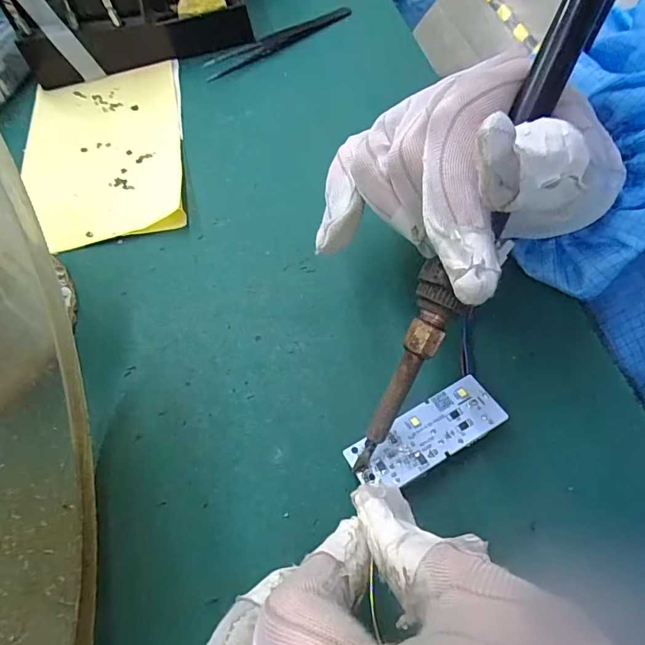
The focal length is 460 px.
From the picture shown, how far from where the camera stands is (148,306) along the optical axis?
24.2 cm

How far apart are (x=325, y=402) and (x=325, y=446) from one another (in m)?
0.020

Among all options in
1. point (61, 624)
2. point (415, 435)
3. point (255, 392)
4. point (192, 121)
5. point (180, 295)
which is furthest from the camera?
point (192, 121)

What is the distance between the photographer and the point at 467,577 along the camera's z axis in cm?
11.2

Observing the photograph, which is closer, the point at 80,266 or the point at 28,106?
the point at 80,266

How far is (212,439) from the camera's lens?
204 millimetres

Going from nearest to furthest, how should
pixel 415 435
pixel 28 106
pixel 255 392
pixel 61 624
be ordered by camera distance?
pixel 61 624
pixel 415 435
pixel 255 392
pixel 28 106

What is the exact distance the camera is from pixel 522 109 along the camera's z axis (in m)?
0.154

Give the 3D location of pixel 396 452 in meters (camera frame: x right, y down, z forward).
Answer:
(0.029, 0.052, 0.185)

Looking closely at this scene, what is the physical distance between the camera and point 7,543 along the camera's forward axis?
0.157 meters

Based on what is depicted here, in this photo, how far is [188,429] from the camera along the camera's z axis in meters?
0.207

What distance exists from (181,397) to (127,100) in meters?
0.237

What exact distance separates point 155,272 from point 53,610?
0.158 m

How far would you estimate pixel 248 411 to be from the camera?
208mm

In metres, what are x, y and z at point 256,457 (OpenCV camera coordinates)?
(-0.028, 0.058, 0.198)

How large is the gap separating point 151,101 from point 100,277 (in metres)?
0.149

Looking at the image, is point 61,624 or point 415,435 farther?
point 415,435

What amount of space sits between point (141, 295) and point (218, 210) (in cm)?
6.8

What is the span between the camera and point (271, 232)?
26.0cm

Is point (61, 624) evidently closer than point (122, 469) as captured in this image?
Yes

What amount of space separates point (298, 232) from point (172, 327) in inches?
3.35

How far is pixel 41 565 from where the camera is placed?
15.8cm

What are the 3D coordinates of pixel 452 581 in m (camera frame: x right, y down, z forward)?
(0.031, 0.062, 0.111)
